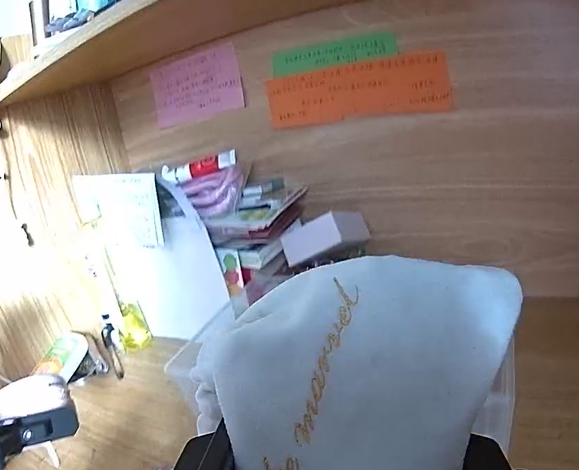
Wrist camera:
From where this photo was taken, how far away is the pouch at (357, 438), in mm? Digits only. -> 81
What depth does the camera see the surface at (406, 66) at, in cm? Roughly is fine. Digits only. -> 40
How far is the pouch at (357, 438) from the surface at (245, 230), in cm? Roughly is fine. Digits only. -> 35
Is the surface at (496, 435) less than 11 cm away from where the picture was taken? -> no
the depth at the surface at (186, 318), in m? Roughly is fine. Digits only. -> 0.49
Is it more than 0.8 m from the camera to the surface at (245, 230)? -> no
